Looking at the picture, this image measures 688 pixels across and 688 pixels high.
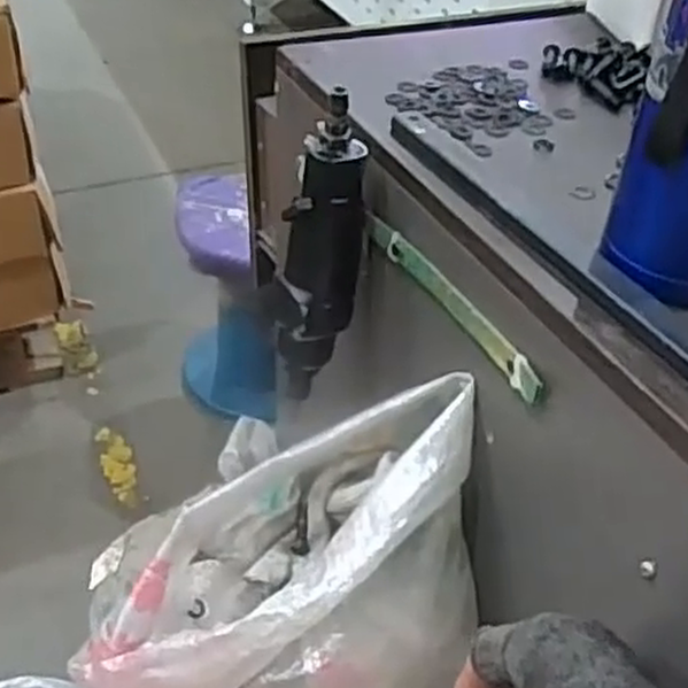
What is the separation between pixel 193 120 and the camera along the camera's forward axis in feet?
6.769

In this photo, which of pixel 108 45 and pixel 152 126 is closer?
pixel 152 126

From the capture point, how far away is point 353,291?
621mm

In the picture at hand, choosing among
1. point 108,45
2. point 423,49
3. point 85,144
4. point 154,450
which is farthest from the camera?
point 108,45

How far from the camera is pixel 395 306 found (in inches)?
24.31

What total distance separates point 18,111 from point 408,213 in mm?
677

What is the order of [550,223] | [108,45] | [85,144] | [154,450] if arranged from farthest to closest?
[108,45]
[85,144]
[154,450]
[550,223]

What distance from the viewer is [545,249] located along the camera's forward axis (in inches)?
18.67

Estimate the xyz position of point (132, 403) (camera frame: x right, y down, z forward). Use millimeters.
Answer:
(-306, 86, 1294)

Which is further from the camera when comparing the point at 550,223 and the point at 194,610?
the point at 194,610

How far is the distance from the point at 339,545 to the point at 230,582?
112 mm

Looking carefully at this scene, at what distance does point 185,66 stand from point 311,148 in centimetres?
186.1

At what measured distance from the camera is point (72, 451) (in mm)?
1198

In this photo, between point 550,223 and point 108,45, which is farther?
point 108,45

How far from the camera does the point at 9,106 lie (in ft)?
3.436

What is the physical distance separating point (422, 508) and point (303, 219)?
0.671 feet

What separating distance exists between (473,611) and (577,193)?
27.3 cm

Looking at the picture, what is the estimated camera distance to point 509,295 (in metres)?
0.483

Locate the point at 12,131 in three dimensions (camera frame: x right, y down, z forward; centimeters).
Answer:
(-40.0, -25.6, 106.9)

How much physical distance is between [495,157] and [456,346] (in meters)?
0.126

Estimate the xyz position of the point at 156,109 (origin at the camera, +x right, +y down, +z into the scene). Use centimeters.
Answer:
(-43.4, -54.3, 205.8)

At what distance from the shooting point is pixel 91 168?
6.248ft

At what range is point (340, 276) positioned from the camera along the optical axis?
2.011 ft
